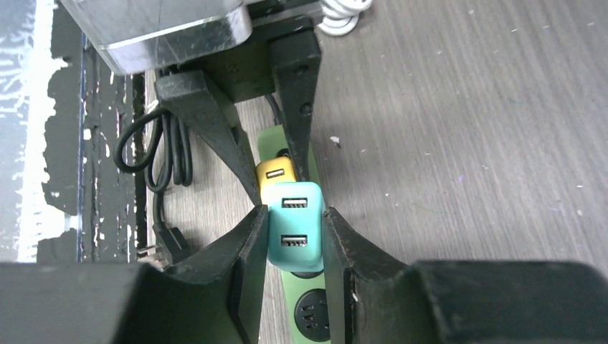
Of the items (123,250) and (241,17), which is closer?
(241,17)

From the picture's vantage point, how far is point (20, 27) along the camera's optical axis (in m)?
0.378

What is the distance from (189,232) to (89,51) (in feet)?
0.824

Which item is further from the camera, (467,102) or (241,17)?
(467,102)

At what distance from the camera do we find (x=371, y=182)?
274 millimetres

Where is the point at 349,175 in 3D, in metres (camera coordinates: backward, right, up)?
(-0.278, 0.044, 0.001)

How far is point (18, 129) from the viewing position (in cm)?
34.2

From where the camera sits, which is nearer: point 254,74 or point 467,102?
point 254,74

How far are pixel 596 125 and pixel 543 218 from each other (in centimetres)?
9.3

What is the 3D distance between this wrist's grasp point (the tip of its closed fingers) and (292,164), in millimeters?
67

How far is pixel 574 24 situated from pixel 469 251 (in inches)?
9.11

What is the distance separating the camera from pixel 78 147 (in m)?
0.325

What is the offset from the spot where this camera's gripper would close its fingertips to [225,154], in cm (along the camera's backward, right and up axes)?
(-2.7, -3.9, 3.0)

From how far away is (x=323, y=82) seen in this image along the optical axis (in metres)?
0.304

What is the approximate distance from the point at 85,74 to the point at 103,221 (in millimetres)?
174

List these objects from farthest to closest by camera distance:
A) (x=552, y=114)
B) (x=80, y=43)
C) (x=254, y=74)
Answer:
(x=80, y=43) → (x=552, y=114) → (x=254, y=74)

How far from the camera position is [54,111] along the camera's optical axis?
34.0cm

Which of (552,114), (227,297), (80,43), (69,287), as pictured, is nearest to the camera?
(69,287)

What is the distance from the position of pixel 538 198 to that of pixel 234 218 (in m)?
0.257

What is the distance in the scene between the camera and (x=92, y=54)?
35.4 centimetres

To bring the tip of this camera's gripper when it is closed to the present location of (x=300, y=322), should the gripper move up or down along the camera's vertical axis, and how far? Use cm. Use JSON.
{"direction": "down", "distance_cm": 9.0}

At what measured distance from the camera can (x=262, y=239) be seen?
0.120 m

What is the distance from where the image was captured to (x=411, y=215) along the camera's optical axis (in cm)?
26.2

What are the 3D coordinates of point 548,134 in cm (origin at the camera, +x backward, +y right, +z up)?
(-26.0, 21.1, 3.5)

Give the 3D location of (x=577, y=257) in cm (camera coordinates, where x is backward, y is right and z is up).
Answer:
(-23.6, 21.3, -6.3)

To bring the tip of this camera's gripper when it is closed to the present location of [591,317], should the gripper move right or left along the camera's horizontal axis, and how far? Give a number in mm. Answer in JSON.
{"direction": "right", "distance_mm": 31}

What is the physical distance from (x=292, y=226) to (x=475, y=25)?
11.17 inches
